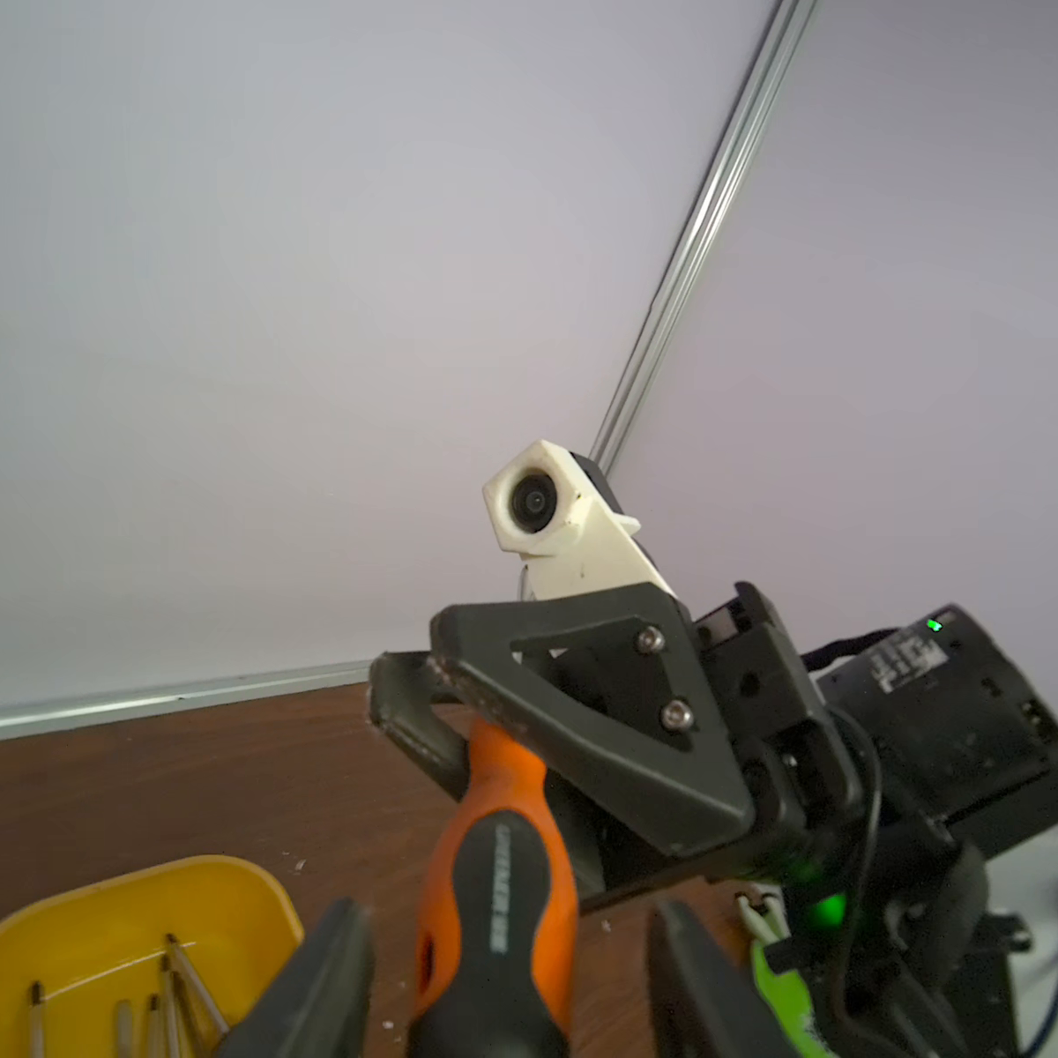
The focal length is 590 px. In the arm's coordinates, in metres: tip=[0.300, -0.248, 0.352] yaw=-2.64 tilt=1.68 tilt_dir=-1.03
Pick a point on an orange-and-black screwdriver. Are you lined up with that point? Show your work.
Orange-and-black screwdriver: pixel (497, 880)
Where the gripper would land, going straight down: (500, 906)
Gap right in the picture ≈ -0.005 m
Gap up in the picture ≈ -0.007 m (as if seen from straight overhead; perspective puts the point's pixel above the landing spot)
Picture right, in the arm's axes = (cos(yaw), sin(yaw)) = (cos(-2.64), sin(-2.64)) = (-0.877, -0.481)
Picture up, in the arm's axes = (-sin(yaw), cos(yaw)) = (0.481, -0.877)
Move = gap right · picture right + gap up · picture up = -0.005 · (-0.877, -0.481) + (-0.007) · (0.481, -0.877) = (0.001, 0.009) m
New position = tip + move = (0.300, -0.248) + (0.001, 0.009) = (0.301, -0.239) m
Distance to move = √(0.001² + 0.009²) = 0.009 m
Lined up (within 0.02 m)? 0.009 < 0.02, so yes
